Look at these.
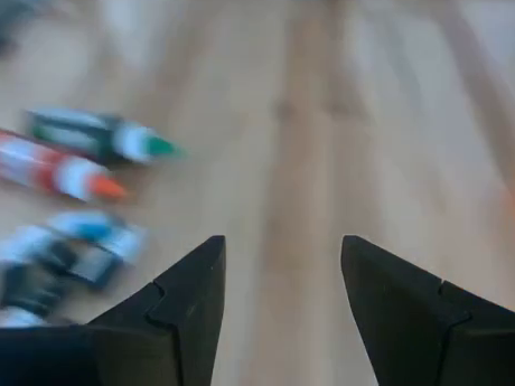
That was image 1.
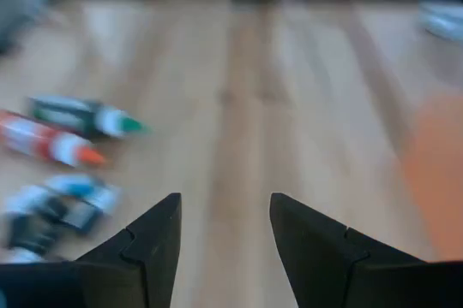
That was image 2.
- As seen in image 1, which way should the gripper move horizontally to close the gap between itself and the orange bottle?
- Left.
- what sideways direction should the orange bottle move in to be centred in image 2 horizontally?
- Right.
